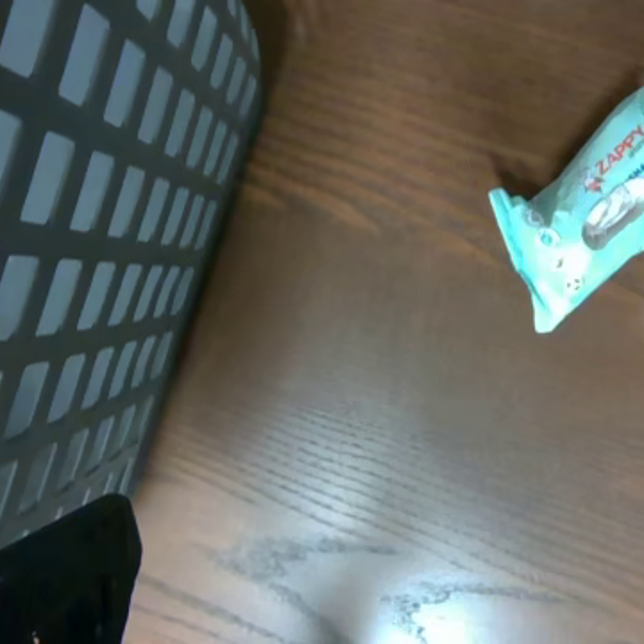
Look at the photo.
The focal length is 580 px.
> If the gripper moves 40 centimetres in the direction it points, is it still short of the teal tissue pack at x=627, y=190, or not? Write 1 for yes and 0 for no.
0
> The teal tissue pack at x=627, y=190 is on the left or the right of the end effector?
right
